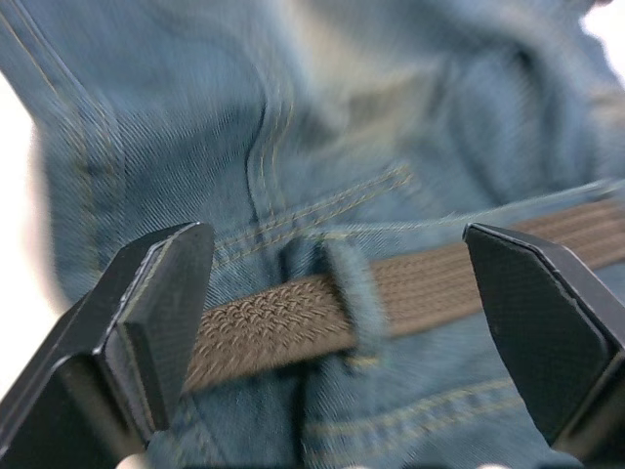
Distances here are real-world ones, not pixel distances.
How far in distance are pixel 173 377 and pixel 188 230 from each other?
0.098 ft

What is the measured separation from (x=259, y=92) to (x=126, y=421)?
0.374 ft

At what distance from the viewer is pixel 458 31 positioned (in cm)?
20.2

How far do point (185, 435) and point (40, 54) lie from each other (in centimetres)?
12.7

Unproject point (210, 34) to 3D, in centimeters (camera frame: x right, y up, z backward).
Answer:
(-3.8, 7.5, -14.4)

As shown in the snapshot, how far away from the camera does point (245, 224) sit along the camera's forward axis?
13.4 cm

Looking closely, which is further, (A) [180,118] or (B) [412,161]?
(B) [412,161]

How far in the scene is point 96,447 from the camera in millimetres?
57

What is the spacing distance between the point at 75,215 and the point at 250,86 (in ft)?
0.24

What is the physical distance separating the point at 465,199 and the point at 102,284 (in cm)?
15.6

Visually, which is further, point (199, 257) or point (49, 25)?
point (49, 25)

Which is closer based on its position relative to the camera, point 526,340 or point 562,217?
point 526,340

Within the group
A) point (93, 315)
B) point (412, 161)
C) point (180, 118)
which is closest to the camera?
point (93, 315)

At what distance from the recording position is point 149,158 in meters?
0.12

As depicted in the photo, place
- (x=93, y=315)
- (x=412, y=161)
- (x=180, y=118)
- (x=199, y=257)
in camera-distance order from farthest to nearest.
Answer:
(x=412, y=161) → (x=180, y=118) → (x=199, y=257) → (x=93, y=315)

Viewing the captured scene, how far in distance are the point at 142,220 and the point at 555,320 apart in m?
0.11

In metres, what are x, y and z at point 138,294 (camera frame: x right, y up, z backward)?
(-0.028, -0.010, -0.062)

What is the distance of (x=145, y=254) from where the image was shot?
7.1cm

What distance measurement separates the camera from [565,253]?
0.245 ft

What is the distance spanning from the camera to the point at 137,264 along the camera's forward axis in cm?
6.8

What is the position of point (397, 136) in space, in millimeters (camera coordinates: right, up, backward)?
(40, 45, -178)

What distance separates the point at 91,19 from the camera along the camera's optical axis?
136 millimetres

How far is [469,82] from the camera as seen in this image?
19.6cm
